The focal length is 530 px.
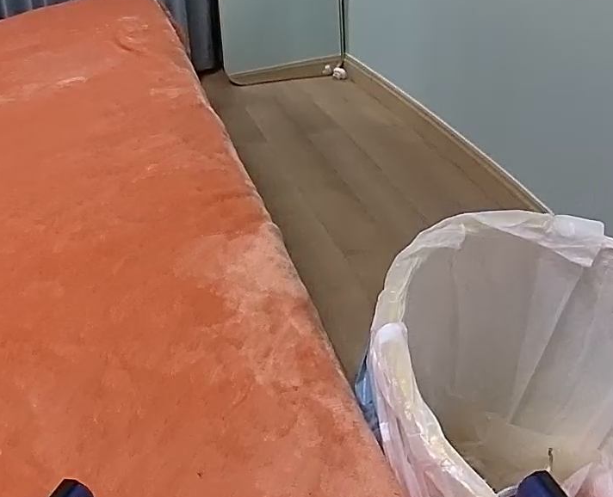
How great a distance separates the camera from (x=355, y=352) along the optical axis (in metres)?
0.908

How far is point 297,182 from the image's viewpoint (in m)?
1.364

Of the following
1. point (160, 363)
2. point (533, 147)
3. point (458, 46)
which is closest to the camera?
point (160, 363)

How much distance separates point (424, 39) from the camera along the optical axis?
150.7cm

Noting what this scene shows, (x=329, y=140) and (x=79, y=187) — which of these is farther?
(x=329, y=140)

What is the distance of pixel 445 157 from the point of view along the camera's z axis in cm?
148.7

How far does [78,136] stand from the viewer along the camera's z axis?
499 millimetres

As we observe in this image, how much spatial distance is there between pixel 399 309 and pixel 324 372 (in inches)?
2.23

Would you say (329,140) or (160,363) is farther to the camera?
(329,140)

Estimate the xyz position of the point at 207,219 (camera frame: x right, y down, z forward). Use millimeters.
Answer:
(-71, -22, 379)

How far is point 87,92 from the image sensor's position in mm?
607

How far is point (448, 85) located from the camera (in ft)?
4.770

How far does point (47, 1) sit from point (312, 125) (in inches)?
42.16

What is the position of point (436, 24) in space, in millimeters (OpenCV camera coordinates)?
(377, -668, 1429)

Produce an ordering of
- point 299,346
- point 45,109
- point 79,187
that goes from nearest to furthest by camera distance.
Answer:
point 299,346 < point 79,187 < point 45,109

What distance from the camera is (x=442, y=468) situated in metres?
0.180

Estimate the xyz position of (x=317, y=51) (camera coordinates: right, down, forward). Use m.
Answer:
(0.044, -0.815, 2.074)

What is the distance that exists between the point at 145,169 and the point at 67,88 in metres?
0.292

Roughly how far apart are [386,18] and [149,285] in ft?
5.388

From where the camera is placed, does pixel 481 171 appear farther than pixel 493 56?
Yes

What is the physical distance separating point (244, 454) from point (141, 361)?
0.081 meters

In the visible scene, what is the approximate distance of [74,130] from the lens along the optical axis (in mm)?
513

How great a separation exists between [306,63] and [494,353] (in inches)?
74.36
